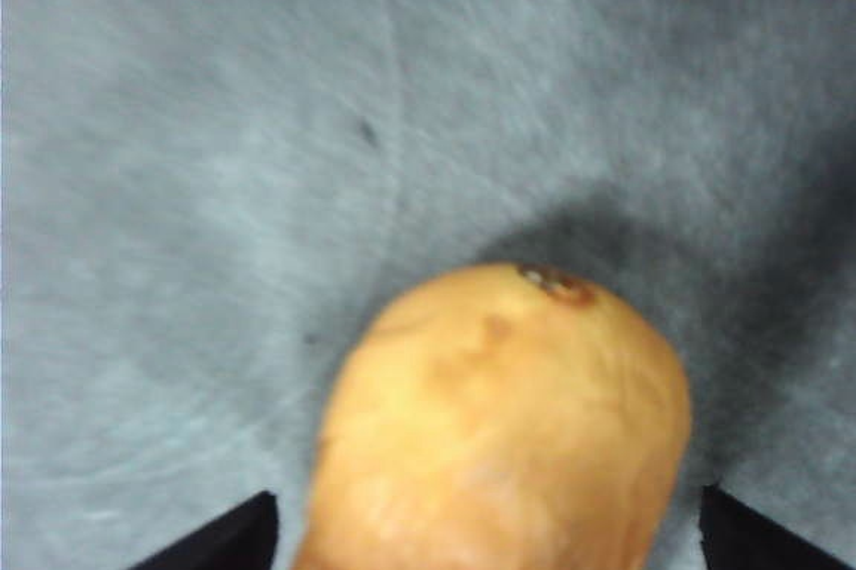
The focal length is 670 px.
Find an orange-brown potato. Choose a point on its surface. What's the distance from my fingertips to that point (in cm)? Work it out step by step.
Where the fingertips would meet: at (492, 512), depth ≈ 12.3 cm
Orange-brown potato: at (507, 420), depth ≈ 7.7 cm
Ahead = object depth - fingertip depth = 7.7 - 12.3 = -4.6 cm
Right of the fingertips ≈ 0.1 cm
Down from the fingertips ≈ -2.2 cm
Distance = √(ahead² + right² + down²) = √((-4.6)² + 0.1² + (-2.2)²) = 5.1 cm
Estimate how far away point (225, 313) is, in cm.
12.9
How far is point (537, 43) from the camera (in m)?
0.11
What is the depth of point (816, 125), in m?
0.11
